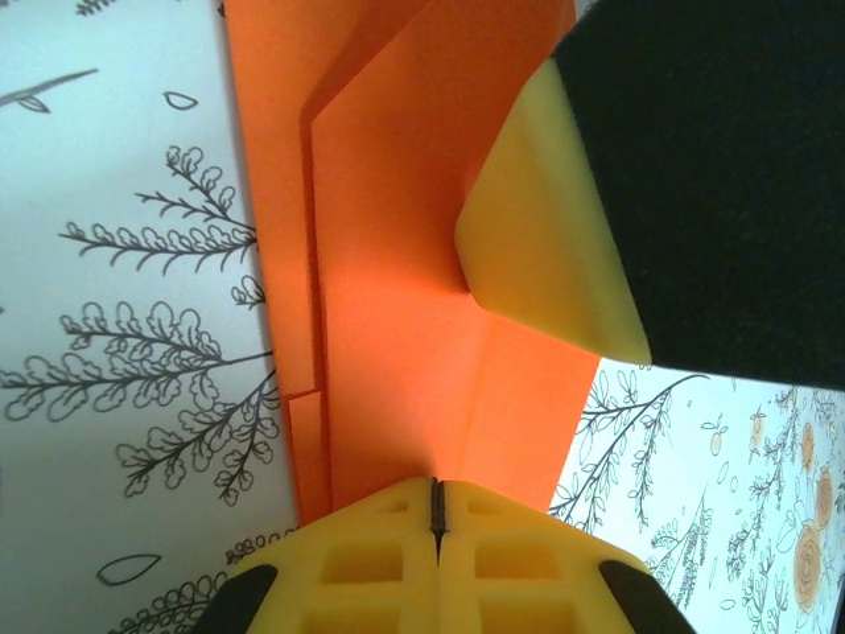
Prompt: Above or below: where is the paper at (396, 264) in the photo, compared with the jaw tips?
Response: above

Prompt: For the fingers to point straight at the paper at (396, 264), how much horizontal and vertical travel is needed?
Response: left by 0.3 inches, up by 1.6 inches

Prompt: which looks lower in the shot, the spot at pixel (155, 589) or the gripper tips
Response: the spot at pixel (155, 589)

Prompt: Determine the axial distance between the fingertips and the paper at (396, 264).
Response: 0.6 inches

